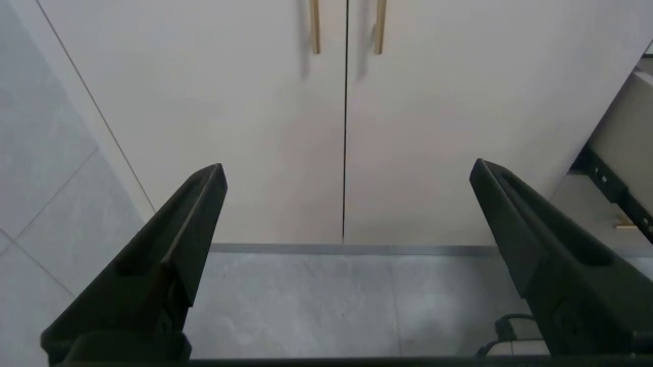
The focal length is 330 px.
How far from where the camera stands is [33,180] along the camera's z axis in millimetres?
463

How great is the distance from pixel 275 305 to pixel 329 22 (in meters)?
0.661

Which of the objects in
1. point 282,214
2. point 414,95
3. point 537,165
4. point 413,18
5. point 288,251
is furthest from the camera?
point 288,251

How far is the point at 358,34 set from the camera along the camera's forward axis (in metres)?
0.449

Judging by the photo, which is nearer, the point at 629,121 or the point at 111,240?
the point at 629,121

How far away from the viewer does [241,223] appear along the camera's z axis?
753mm

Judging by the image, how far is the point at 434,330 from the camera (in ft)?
2.550

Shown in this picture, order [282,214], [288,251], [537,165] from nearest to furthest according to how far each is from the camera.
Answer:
[537,165] → [282,214] → [288,251]

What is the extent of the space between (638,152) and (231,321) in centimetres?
85.7

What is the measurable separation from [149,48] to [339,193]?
0.408 metres

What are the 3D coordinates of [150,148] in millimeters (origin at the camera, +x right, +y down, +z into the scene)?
(-319, -71, 595)

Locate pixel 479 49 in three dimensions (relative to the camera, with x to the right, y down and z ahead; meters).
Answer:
(0.215, -0.194, 0.461)

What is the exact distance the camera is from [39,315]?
0.471 meters

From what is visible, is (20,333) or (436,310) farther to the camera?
(436,310)

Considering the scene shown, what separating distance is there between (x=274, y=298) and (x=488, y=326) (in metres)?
0.522

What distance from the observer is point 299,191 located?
2.216 feet

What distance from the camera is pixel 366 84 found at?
1.649 ft

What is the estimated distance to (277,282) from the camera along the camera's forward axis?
87.8cm

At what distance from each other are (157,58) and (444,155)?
1.624 feet

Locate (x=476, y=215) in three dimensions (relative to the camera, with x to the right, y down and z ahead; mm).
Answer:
(331, 62, 723)

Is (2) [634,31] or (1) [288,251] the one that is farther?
(1) [288,251]

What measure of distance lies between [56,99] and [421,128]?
0.582 metres

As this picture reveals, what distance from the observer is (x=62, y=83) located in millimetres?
505
